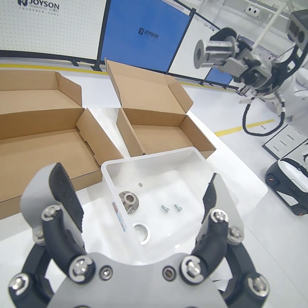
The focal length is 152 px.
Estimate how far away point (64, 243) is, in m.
0.074
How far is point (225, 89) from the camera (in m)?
3.615
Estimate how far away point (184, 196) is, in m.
0.455
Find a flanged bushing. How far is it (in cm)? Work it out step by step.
Position in the image: (129, 201)
Edges: (125, 191), (135, 211)
Size in the image = √((135 - 125)² + (211 - 191)²) = 22 px
Actual size ≈ 5.4 cm
Depth = focal length · actual size / size in the image = 152 · 5.4 / 22 = 37.3 cm
